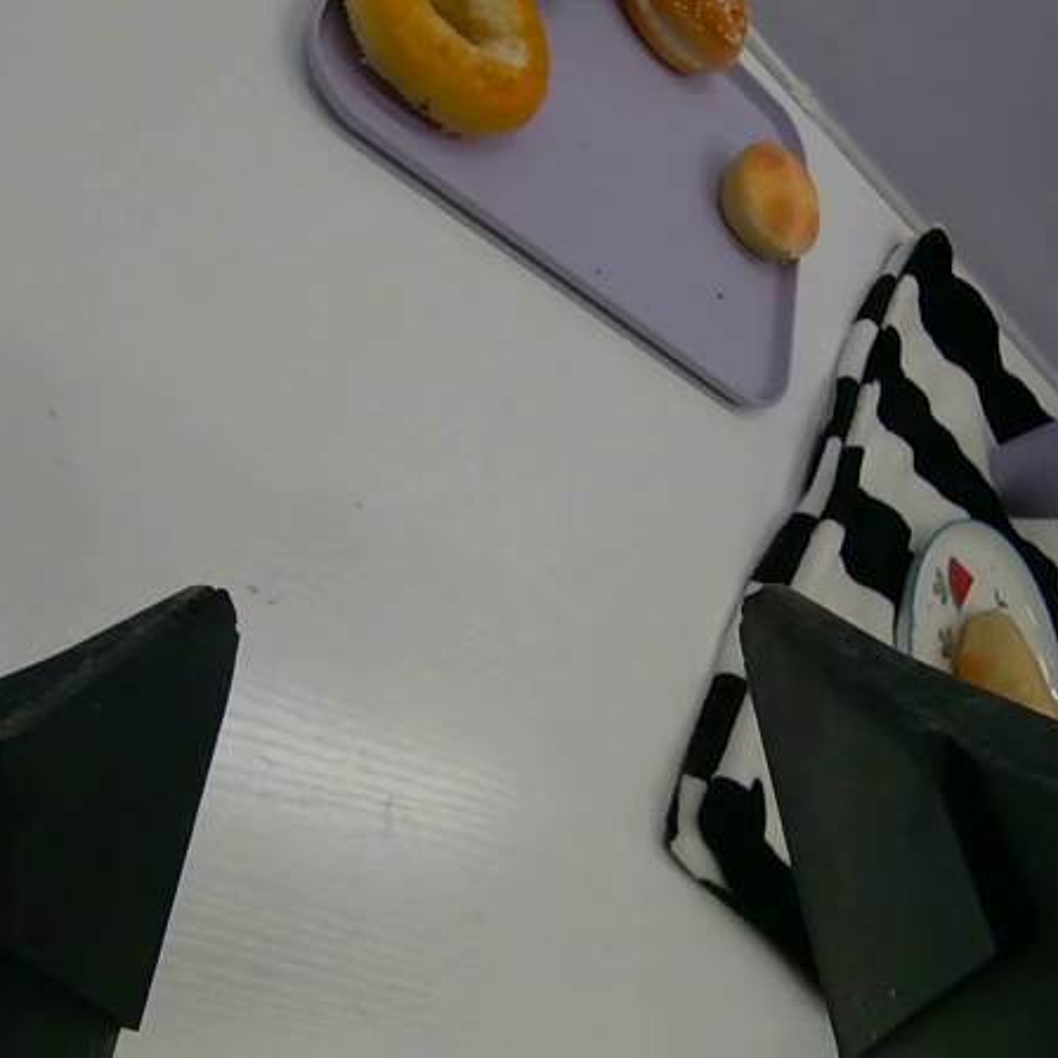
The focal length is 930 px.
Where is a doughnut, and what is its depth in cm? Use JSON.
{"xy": [447, 24], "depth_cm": 35.7}
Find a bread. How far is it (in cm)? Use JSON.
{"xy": [771, 209], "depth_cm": 49.5}
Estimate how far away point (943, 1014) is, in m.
0.082
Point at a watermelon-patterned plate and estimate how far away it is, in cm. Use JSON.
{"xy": [971, 572], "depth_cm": 59.4}
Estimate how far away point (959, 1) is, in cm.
54.8
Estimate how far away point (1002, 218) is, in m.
0.687
